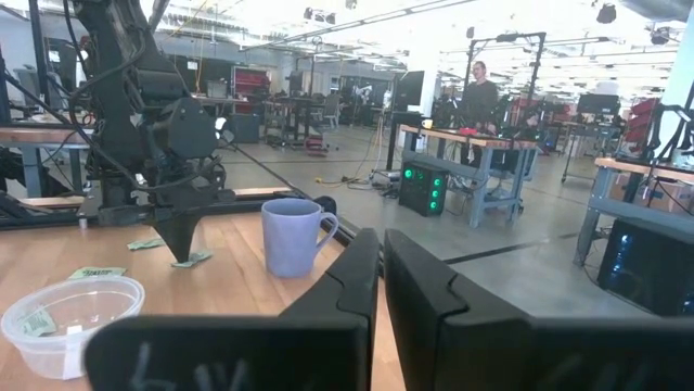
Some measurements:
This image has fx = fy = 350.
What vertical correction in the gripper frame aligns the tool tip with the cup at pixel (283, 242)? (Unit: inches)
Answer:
Down: 7.2 in.
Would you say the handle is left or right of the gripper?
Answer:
Left.
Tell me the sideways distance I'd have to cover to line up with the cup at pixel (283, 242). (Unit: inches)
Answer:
Left: 4.0 in.
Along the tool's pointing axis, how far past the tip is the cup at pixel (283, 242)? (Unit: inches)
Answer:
About 13.8 in.
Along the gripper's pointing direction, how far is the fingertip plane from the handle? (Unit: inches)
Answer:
About 16.1 in.
